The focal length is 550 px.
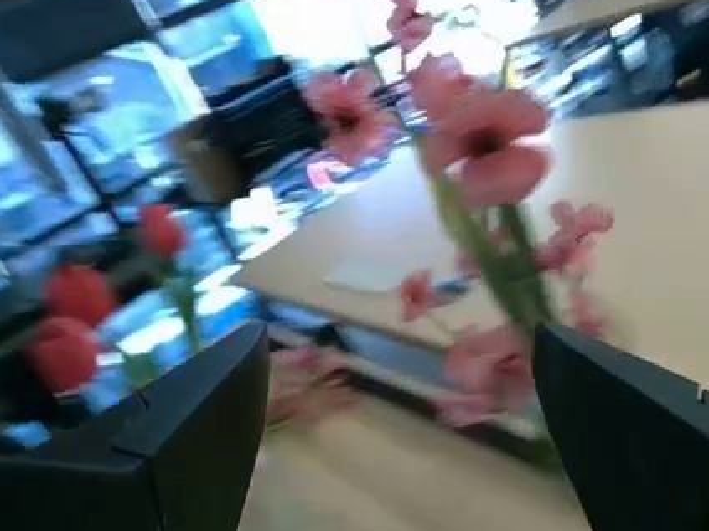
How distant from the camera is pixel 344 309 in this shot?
2.943ft

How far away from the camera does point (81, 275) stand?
0.354 m

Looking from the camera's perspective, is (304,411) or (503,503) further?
(304,411)

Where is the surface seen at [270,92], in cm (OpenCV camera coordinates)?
(-37.7, -77.6, 242.9)

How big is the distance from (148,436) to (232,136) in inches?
96.48

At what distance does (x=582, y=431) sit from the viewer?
0.288 feet

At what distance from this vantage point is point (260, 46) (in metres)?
3.805

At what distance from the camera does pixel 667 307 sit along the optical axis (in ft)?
1.894

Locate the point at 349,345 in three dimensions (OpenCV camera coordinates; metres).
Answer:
(-0.007, 0.116, 0.794)

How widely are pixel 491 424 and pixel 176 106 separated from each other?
3.579 m

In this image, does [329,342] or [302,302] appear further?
[302,302]

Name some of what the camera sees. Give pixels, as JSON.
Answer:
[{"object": "pink spray", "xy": [483, 134]}]

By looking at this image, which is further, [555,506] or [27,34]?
[27,34]

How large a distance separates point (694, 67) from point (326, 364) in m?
2.751

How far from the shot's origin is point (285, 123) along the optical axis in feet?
8.226

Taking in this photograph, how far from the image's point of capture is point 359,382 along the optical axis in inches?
26.82

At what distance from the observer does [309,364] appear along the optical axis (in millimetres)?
706

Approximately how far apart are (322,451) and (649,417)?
578 millimetres
